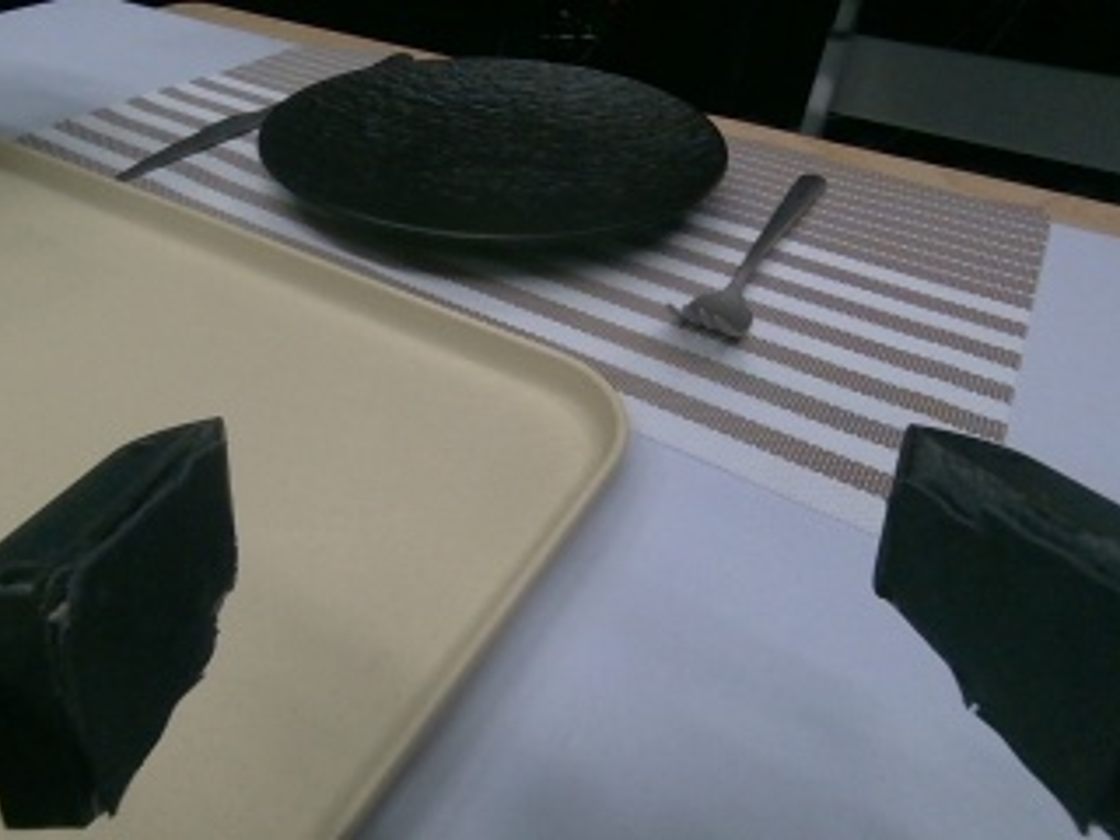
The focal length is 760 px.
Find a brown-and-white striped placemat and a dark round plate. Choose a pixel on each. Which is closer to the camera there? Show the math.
Brown-and-white striped placemat: at (894, 288), depth ≈ 29.6 cm
Dark round plate: at (467, 148), depth ≈ 36.3 cm
Comparison: 29.6 < 36.3
Answer: brown-and-white striped placemat
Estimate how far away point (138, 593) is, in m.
0.07
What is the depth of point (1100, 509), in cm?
6.8
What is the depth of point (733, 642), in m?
0.17
